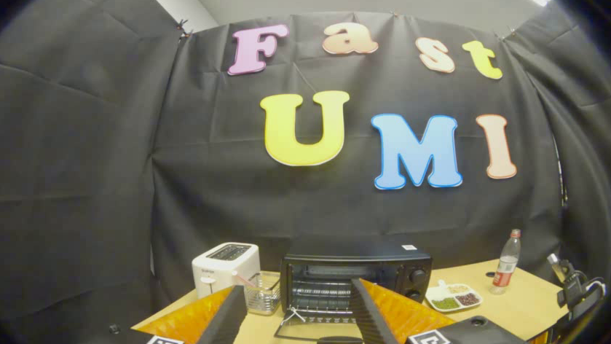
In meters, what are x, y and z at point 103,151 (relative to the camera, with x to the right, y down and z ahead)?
(-0.723, -0.094, 0.603)

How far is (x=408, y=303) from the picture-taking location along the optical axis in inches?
3.89

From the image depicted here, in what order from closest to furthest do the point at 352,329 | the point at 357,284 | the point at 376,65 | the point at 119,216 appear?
1. the point at 357,284
2. the point at 352,329
3. the point at 119,216
4. the point at 376,65

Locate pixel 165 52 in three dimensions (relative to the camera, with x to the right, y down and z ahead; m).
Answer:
(-0.761, -0.779, 0.964)

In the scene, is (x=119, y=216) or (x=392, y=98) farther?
(x=392, y=98)

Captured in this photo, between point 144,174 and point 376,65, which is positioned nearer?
point 144,174

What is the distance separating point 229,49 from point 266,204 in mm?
936

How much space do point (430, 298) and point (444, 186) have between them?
47.8 centimetres

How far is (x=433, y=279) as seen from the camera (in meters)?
0.649

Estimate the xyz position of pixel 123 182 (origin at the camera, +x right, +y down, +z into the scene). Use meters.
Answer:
(-0.679, 0.037, 0.676)

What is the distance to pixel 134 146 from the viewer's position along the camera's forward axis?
749 mm

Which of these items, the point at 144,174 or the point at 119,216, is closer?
the point at 119,216

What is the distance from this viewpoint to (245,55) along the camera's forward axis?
1022mm

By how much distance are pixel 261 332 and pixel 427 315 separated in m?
0.532

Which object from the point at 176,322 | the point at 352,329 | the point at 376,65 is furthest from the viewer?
the point at 376,65

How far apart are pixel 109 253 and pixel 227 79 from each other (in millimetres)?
989

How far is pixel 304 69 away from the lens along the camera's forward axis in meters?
0.957

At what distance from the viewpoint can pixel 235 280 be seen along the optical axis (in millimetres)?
501

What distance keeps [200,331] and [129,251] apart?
0.882 m

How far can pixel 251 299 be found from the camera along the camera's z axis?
0.528 meters

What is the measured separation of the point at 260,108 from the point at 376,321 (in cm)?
95.3

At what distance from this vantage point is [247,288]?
0.526 m

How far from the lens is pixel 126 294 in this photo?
564mm
